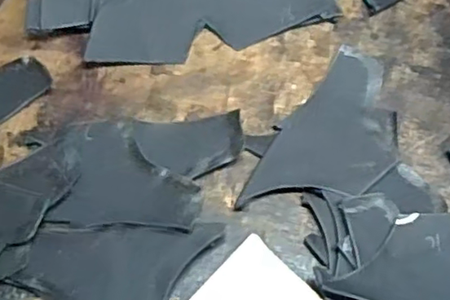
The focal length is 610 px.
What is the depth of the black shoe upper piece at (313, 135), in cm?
43.3
